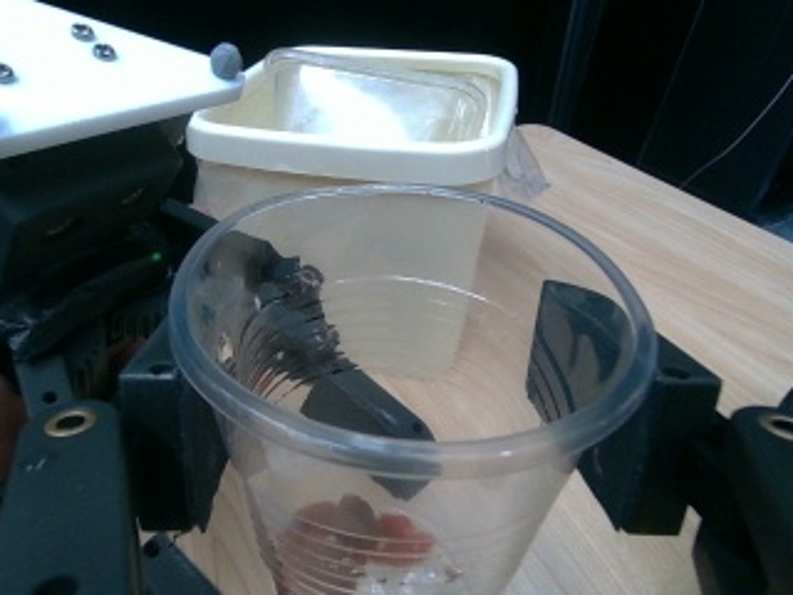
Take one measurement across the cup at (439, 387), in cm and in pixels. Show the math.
Actual span: about 5.6 cm
Endpoints: (197, 387), (648, 387)
Span in the image = 648 - 197 = 451 px
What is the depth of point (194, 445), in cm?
7.5
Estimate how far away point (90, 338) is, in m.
0.142
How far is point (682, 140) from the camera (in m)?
1.327
